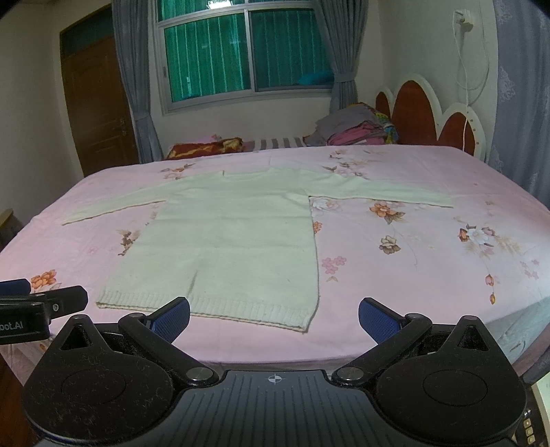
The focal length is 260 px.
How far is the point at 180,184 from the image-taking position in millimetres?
723

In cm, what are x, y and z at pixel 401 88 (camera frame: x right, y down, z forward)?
(91.6, -109.3, 147.2)

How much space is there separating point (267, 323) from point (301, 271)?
0.337 ft

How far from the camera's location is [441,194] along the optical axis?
0.554 meters

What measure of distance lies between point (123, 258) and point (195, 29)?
2.375m

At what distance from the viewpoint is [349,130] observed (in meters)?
1.629

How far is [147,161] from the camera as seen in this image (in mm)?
2118

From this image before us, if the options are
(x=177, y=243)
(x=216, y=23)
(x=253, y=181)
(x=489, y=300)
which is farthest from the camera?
(x=216, y=23)

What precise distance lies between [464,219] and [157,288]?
60.7 centimetres

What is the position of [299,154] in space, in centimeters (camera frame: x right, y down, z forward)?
(8.3, -29.9, 87.7)

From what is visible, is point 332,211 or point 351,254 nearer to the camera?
point 351,254

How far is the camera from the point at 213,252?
0.424m

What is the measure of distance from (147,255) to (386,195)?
0.531 metres

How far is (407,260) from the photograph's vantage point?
372mm

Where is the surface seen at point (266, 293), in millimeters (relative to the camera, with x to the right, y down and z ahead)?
(-13, 74, 341)

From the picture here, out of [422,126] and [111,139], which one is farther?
[111,139]

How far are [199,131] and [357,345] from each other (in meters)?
2.366

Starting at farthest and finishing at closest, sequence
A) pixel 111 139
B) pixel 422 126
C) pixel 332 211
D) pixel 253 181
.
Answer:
pixel 111 139 → pixel 422 126 → pixel 253 181 → pixel 332 211

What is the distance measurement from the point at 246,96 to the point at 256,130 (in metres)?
0.344

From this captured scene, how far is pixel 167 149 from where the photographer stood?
7.316ft

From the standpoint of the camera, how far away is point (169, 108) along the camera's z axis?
205.5 cm

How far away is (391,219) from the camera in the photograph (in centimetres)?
47.4

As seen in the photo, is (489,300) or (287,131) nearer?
(489,300)
